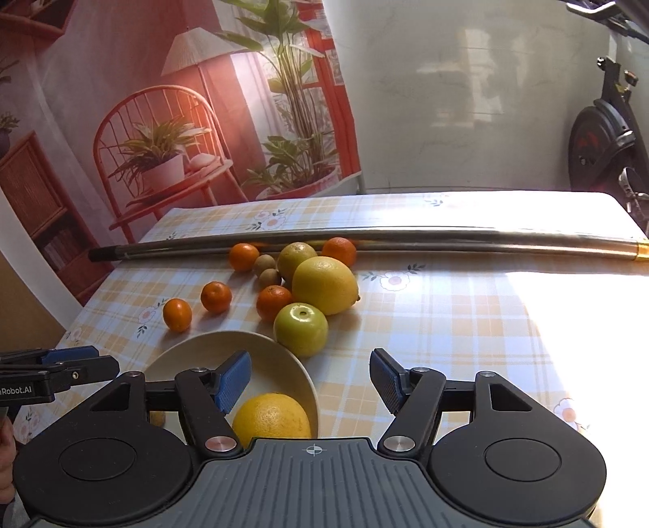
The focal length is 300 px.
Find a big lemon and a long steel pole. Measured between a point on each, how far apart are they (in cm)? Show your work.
Big lemon: pixel (325, 284), depth ≈ 26.7 cm
Long steel pole: pixel (406, 239), depth ≈ 31.9 cm
Difference across the image ≈ 10.4 cm
Depth difference = 31.9 - 26.7 = 5.2 cm
Distance = sqrt(difference across the image^2 + depth difference^2) = sqrt(10.4^2 + 5.2^2) = 11.6 cm
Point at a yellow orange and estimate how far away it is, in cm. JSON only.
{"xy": [271, 420], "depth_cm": 17.7}
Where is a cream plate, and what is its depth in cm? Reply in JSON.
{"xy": [203, 349], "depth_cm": 27.8}
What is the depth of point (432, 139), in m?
1.17
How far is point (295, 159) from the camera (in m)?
1.03
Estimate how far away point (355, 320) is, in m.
0.28
